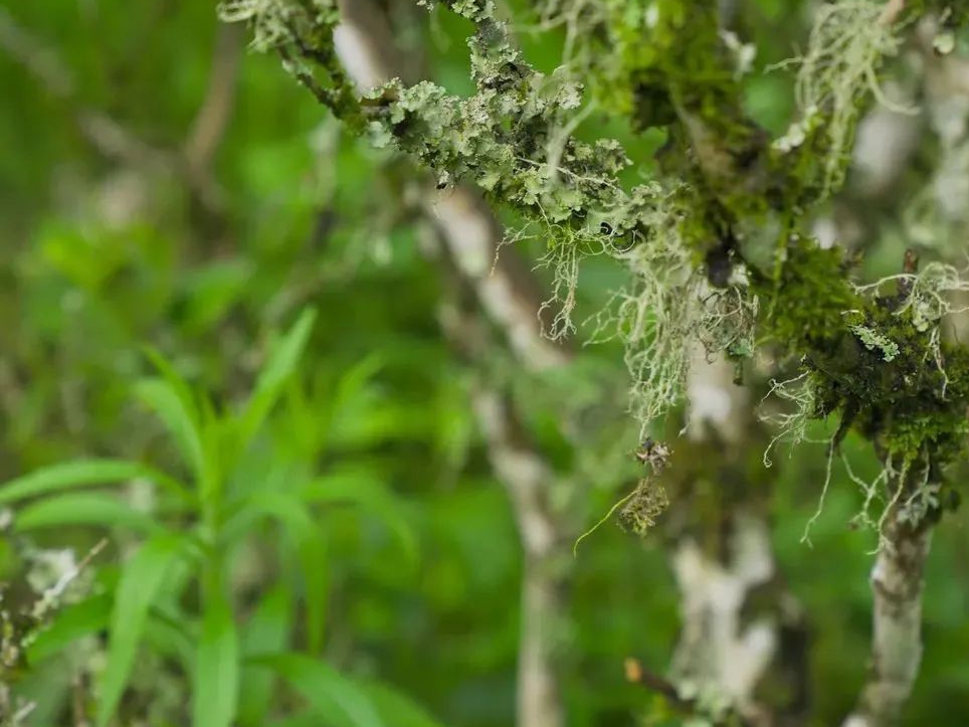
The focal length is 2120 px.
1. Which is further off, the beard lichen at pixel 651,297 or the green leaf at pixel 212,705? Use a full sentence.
Between the green leaf at pixel 212,705 and the beard lichen at pixel 651,297, the one that lies farther from the camera is the green leaf.
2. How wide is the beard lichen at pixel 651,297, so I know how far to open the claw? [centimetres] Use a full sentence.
The real width of the beard lichen at pixel 651,297 is roughly 6.2 cm.
